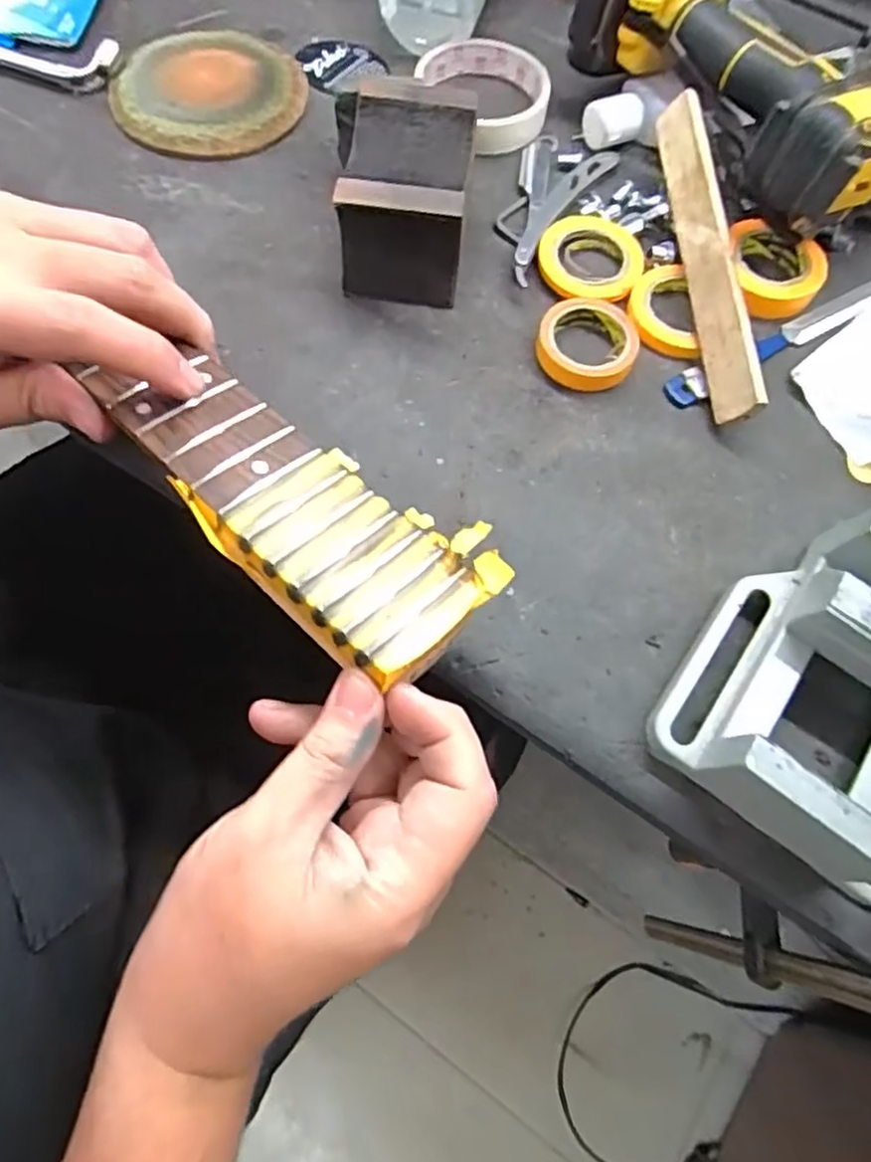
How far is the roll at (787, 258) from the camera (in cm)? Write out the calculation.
Edges: (759, 218), (759, 320)
Real size ≈ 5.8 cm
Size in pixels = 320 - 218 = 102 px
Focal length ≈ 680 px
Distance = focal length × real size / size in pixels = 680 × 5.8 / 102 = 38.7 cm
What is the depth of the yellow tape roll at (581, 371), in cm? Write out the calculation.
Edges: (534, 345), (640, 345)
Real size ≈ 5.6 cm
Size in pixels = 640 - 534 = 106 px
Distance = focal length × real size / size in pixels = 680 × 5.6 / 106 = 35.9 cm
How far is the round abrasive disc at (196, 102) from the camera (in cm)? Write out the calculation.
Edges: (108, 92), (309, 92)
Real size ≈ 12.7 cm
Size in pixels = 309 - 108 = 201 px
Distance = focal length × real size / size in pixels = 680 × 12.7 / 201 = 43.0 cm
